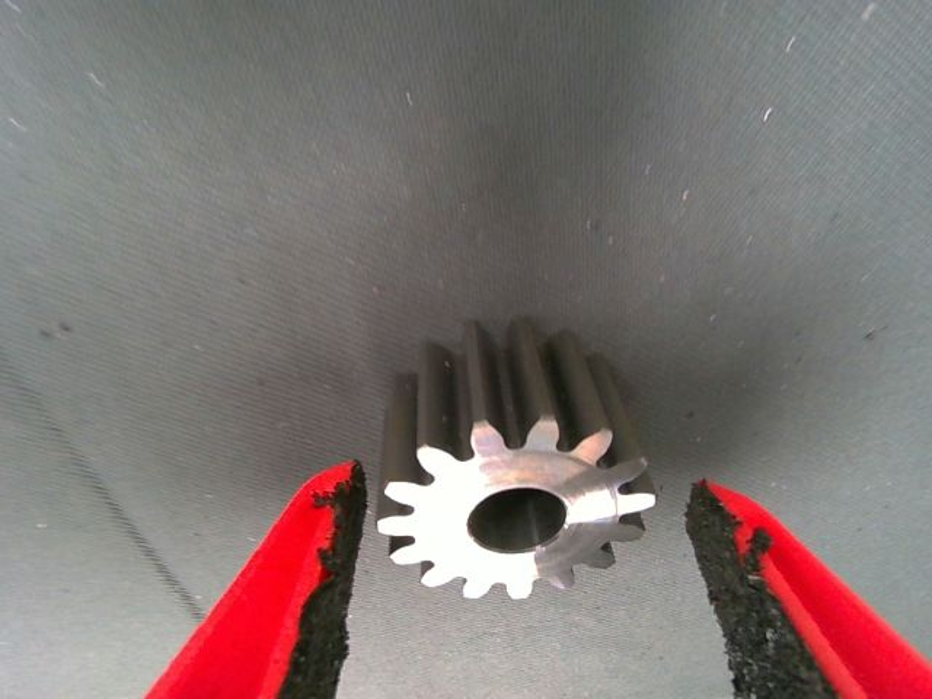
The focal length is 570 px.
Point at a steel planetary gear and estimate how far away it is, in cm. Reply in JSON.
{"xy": [516, 476], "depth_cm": 8.0}
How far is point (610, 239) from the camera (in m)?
0.09
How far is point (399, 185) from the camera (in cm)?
7.9
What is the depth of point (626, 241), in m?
0.09
